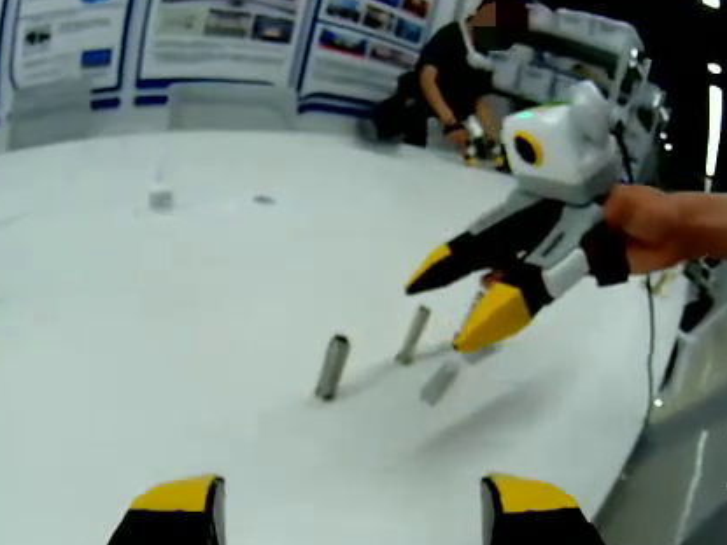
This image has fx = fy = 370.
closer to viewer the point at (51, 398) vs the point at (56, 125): the point at (51, 398)
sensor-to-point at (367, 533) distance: 0.182 m
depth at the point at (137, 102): 1.631 m
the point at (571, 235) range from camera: 0.207 m
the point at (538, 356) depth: 0.387 m
